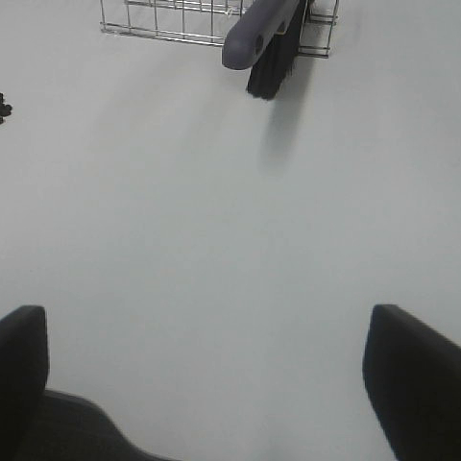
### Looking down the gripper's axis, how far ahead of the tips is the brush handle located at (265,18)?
314 mm

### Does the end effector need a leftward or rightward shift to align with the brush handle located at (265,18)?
right

